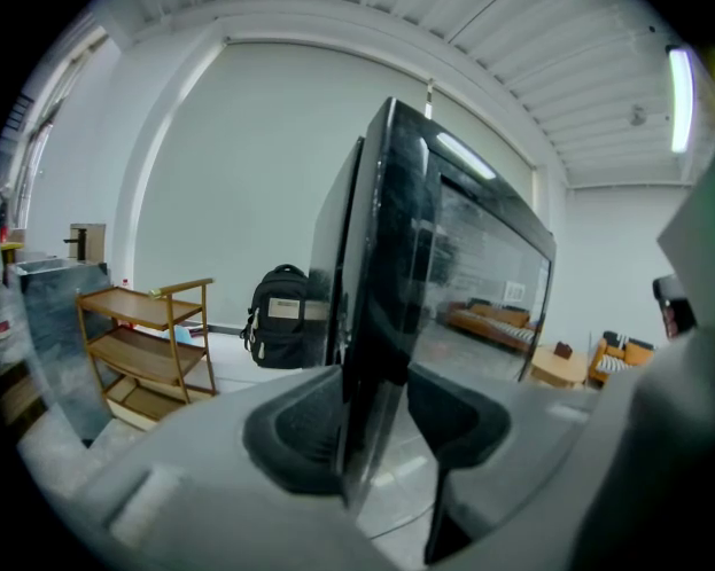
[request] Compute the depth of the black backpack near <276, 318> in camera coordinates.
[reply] It's about 78.5 centimetres away.
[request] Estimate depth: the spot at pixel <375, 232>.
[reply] The camera is 8.7 centimetres from the spot at pixel <375, 232>.
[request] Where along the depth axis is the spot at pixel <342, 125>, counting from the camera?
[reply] 90.3 centimetres.
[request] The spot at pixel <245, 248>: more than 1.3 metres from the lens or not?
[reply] No
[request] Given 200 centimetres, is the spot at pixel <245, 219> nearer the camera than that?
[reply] Yes
